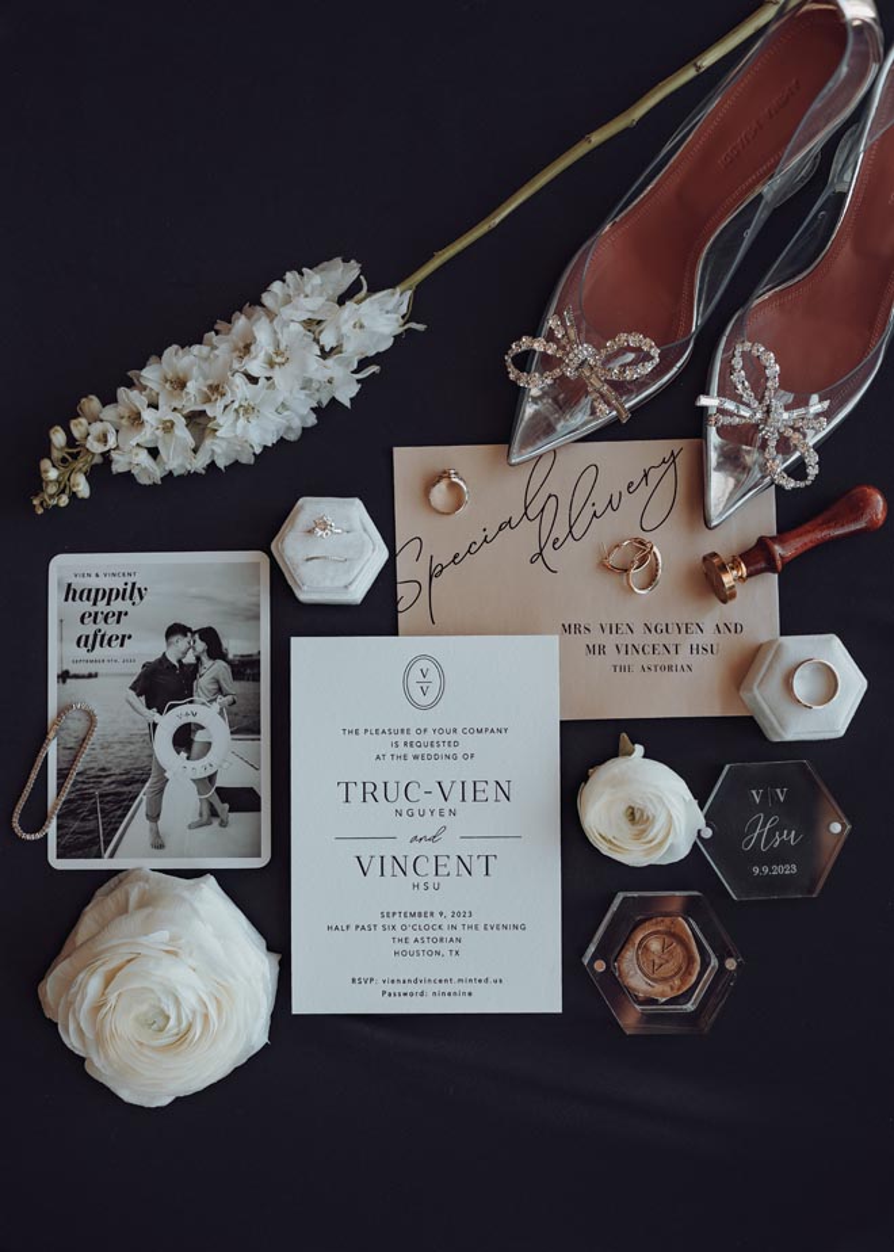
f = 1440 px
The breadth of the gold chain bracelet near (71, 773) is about 2.0 cm.
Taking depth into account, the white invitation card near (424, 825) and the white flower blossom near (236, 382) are 22.4 cm apart.
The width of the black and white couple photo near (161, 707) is 10.3 cm.
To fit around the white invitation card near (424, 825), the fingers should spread 12.5 cm.
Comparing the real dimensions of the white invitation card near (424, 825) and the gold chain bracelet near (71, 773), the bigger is the white invitation card.
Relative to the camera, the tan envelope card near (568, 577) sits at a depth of 68.5 cm.
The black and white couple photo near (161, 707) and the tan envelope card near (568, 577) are 20.4 cm apart.
